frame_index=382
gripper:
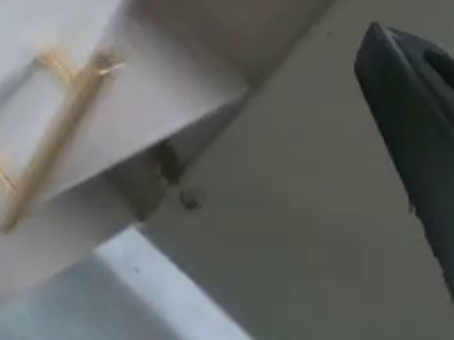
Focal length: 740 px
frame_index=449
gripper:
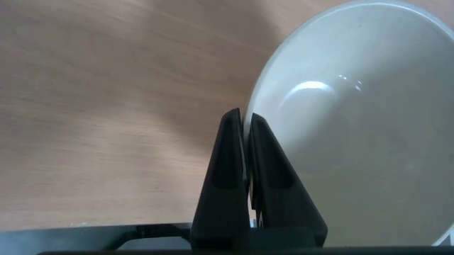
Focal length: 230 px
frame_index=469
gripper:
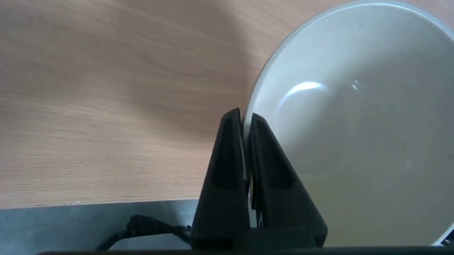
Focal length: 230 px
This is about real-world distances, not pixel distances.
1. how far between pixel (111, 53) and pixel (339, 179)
184 mm.
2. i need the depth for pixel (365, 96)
172 mm.
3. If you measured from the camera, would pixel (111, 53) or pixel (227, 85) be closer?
Pixel (111, 53).
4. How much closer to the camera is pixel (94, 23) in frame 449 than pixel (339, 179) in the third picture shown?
65 mm.
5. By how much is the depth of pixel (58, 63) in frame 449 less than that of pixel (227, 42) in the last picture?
86 mm.
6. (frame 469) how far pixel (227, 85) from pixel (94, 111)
97 mm.
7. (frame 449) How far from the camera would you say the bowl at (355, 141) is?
179 mm.
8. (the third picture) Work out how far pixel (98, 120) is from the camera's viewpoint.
131 mm.
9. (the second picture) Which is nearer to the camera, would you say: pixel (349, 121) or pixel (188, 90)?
Pixel (188, 90).
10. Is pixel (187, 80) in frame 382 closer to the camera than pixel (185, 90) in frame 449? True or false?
False.
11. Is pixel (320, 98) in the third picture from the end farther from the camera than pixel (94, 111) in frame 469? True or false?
True.
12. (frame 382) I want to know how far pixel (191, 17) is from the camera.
747 mm.
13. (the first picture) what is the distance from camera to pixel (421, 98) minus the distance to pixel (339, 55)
-610 mm.
